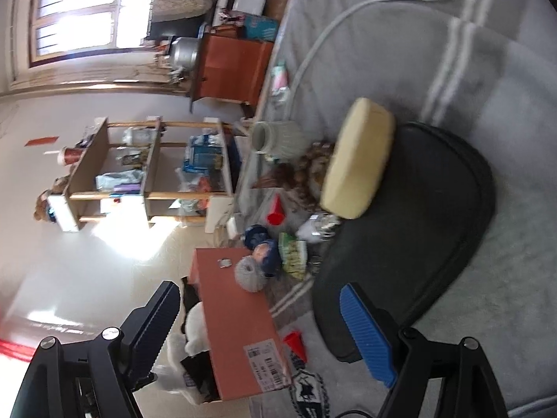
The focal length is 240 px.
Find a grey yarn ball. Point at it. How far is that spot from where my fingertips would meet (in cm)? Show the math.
Where the fingertips would meet: pixel (259, 283), depth ~ 12.9 cm
Grey yarn ball: pixel (251, 278), depth ~ 40.7 cm
Forward = object depth - fingertip depth = 40.7 - 12.9 = 27.8 cm
Right of the fingertips ~ -1.1 cm
Down from the fingertips ~ 6.9 cm
Distance = sqrt(forward**2 + right**2 + down**2) = sqrt(27.8**2 + (-1.1)**2 + 6.9**2) = 28.7 cm
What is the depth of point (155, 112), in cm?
142.4
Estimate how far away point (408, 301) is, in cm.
12.4
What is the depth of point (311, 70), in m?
0.262
